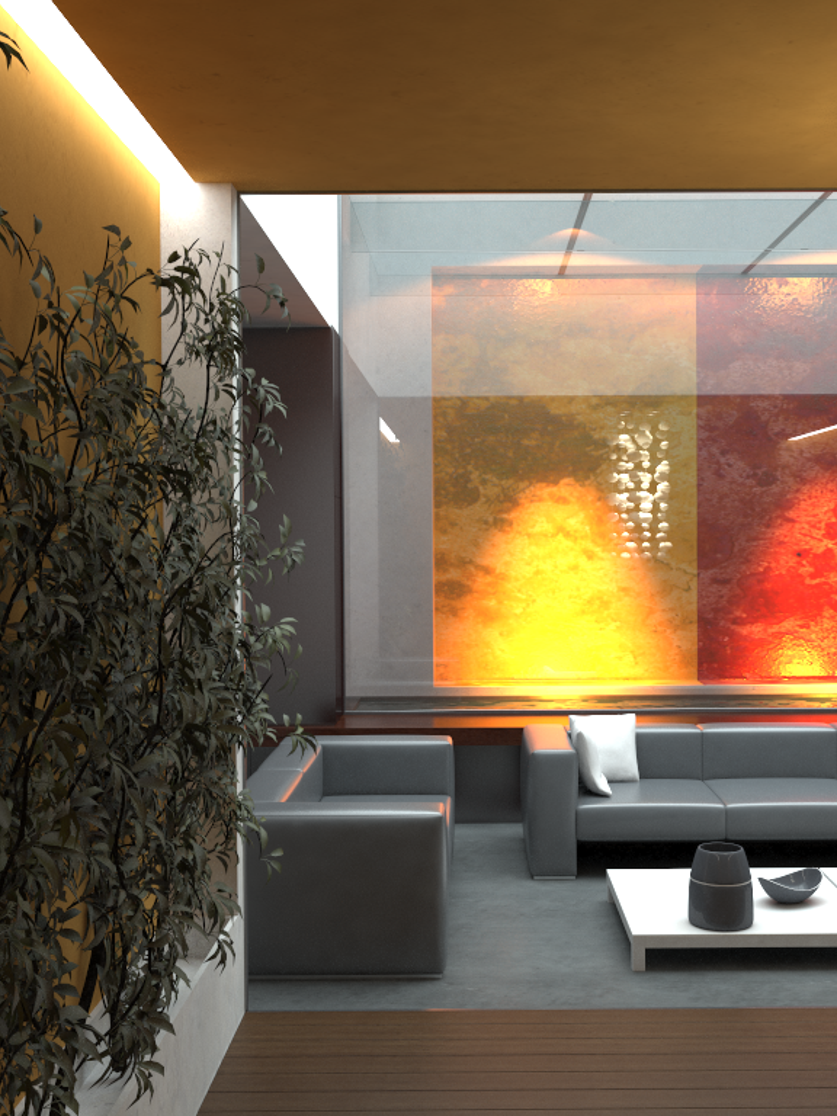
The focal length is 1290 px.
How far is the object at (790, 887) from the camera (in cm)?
559.8
